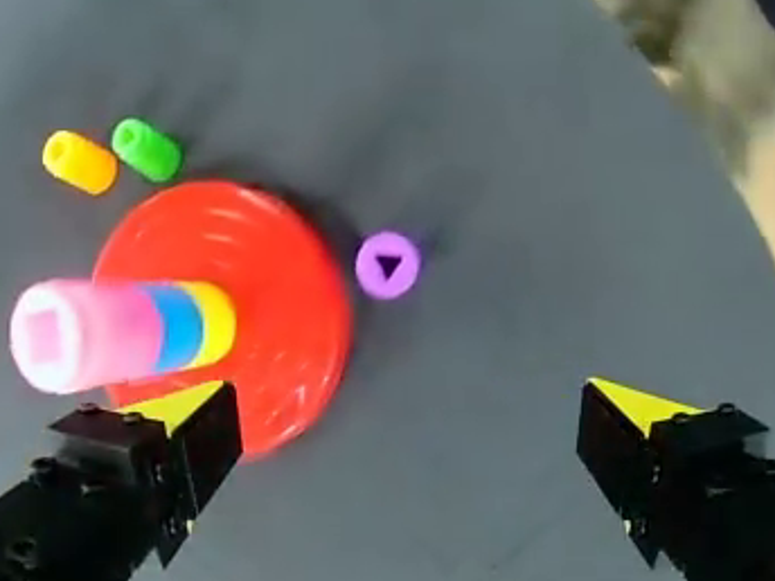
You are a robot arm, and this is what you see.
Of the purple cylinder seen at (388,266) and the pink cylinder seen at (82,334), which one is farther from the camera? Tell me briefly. Farther: the purple cylinder
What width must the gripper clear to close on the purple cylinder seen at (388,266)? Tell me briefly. Looks like 0.032 m.
